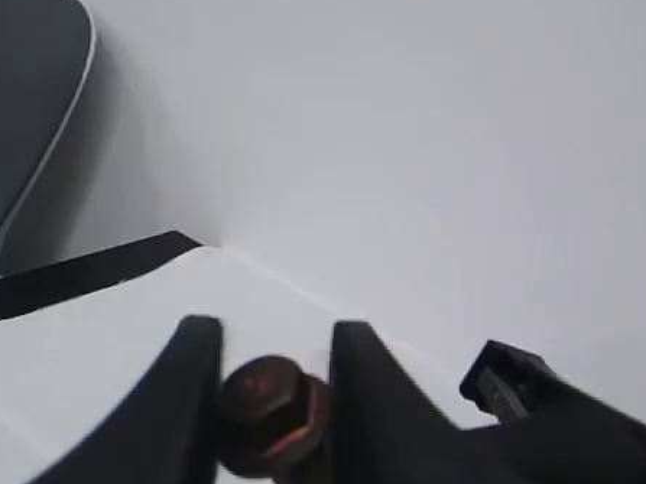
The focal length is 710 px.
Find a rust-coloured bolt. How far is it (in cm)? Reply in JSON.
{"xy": [272, 406], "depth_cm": 10.5}
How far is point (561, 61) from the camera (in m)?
0.616
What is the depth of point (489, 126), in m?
0.659
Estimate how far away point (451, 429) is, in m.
0.084
